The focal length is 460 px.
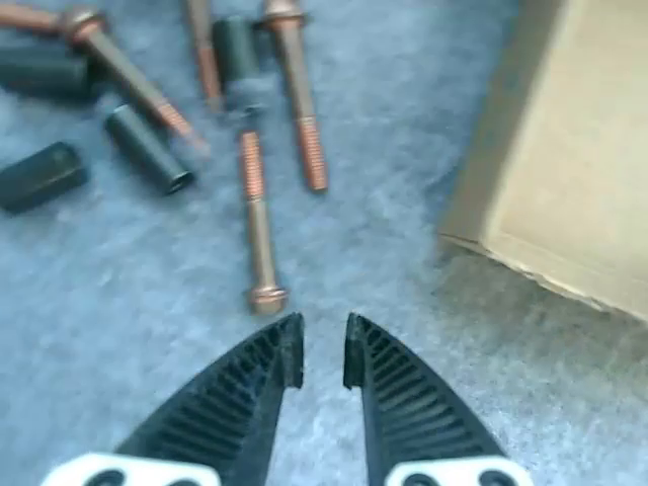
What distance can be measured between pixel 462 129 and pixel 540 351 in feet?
0.341

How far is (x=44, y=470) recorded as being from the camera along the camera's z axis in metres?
0.196

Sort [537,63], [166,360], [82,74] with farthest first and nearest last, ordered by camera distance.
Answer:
[166,360] > [82,74] > [537,63]

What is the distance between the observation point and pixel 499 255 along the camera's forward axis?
0.147 metres

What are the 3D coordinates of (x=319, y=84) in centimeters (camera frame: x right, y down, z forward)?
(-0.7, -6.6, 18.9)

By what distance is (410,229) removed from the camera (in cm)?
19.5

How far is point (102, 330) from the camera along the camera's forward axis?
0.191 metres

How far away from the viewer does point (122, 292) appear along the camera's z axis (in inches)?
7.48

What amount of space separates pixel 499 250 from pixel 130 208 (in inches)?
5.67

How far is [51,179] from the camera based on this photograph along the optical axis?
173 millimetres

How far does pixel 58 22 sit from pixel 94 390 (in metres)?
0.149

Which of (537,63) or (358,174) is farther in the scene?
(358,174)

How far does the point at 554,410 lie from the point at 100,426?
0.651 ft

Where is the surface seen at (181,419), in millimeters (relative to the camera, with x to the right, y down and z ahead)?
(-29, 33, 86)

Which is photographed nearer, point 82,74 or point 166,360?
point 82,74

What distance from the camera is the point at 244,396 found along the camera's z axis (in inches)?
3.72

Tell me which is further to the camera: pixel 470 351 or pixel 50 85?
pixel 470 351

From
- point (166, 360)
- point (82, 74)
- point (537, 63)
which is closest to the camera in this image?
point (537, 63)

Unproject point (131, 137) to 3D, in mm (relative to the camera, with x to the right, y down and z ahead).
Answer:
(-77, -40, 173)

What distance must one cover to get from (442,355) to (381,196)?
0.246 ft

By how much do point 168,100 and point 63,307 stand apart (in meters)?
0.096

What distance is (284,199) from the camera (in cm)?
19.1

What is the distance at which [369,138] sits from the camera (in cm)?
19.2
